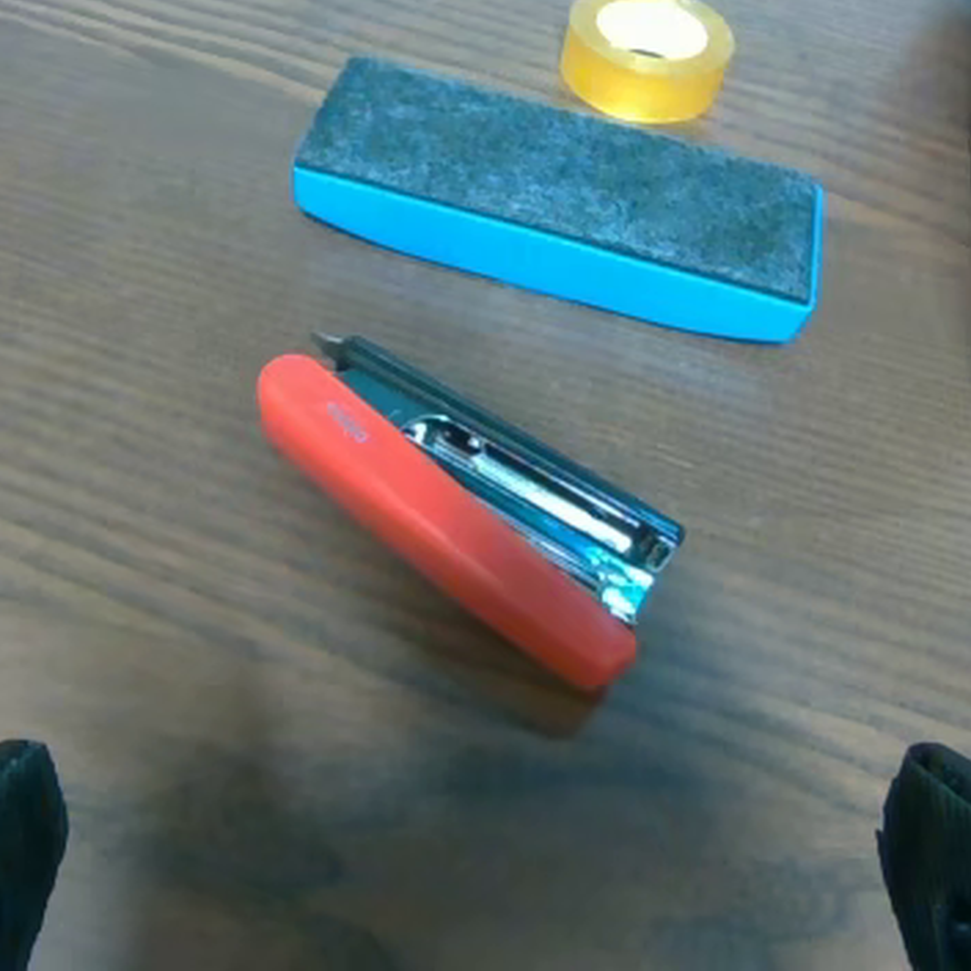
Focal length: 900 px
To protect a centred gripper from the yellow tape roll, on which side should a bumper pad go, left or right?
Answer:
Right
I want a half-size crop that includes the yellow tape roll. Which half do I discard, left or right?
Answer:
Left
